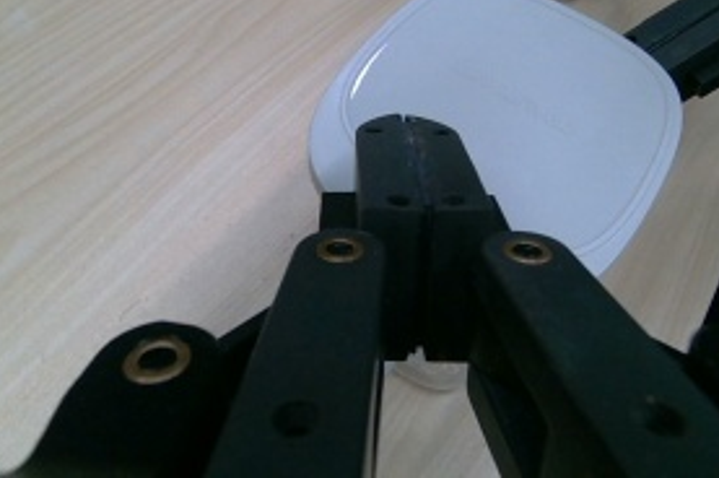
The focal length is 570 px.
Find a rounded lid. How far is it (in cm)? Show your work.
Position in the image: (523, 110)
Edges: (344, 66), (669, 165)
Span in the image = sqrt((669 - 344)**2 + (165 - 66)**2) = 340 px
Real span ~ 7.3 cm
Depth = focal length * real span / span in the image = 570 * 7.3 / 340 = 12.2 cm
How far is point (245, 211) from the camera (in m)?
0.24
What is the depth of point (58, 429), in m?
0.05
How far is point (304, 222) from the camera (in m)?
0.24
